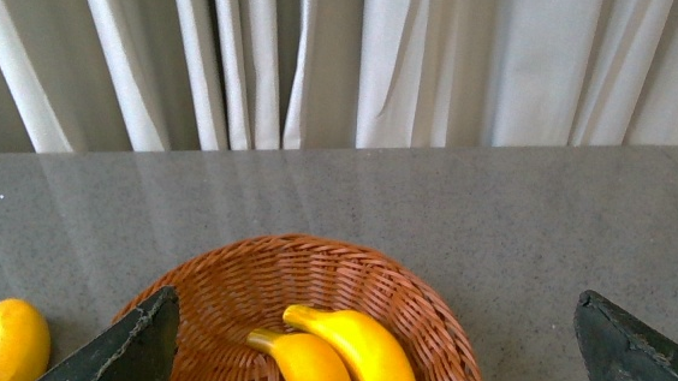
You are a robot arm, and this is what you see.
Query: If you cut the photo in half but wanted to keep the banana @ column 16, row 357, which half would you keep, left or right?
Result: left
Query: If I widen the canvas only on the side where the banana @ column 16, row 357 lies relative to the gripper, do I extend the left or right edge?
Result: left
